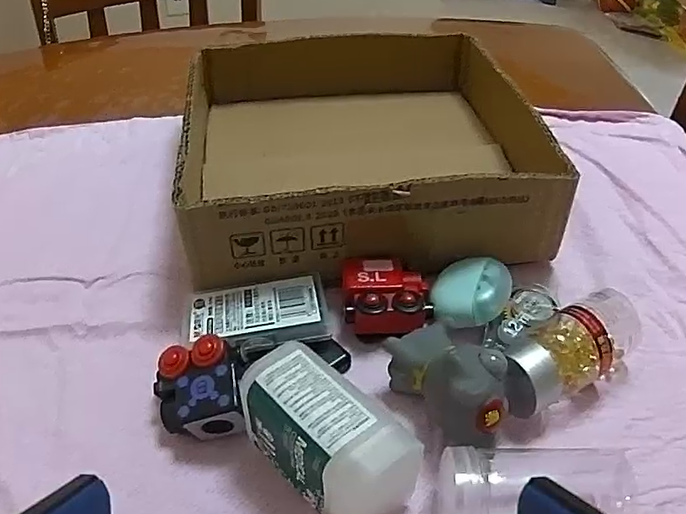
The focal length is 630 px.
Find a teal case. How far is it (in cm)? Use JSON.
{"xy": [470, 290], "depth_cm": 36.1}
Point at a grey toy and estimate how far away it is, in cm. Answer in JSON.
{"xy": [457, 383], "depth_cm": 29.1}
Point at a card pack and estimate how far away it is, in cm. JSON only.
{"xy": [255, 307], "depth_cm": 36.9}
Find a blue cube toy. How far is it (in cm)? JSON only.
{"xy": [200, 387], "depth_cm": 31.5}
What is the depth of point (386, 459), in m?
0.253
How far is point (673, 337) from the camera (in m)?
0.370
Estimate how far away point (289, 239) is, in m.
0.368
